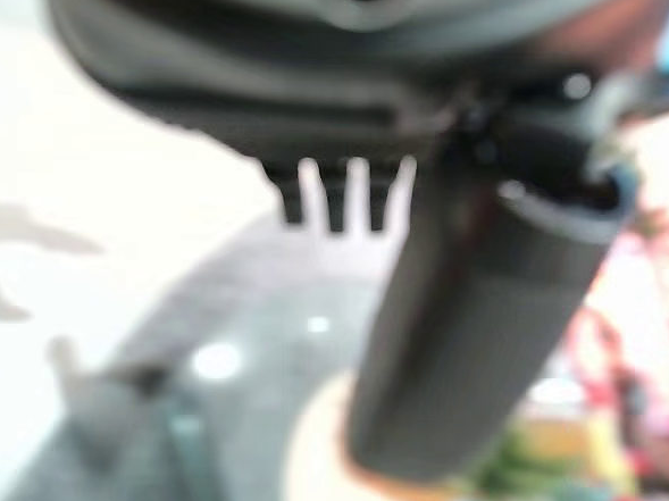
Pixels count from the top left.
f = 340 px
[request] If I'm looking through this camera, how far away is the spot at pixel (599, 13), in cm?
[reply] 3.7 centimeters
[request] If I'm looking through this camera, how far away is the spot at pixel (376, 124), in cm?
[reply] 5.5 centimeters
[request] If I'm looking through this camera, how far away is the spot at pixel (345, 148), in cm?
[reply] 7.0 centimeters
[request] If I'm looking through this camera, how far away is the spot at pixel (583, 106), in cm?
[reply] 4.7 centimeters
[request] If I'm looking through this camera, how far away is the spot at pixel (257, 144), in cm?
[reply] 7.1 centimeters
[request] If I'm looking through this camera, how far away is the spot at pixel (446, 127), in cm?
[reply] 5.5 centimeters
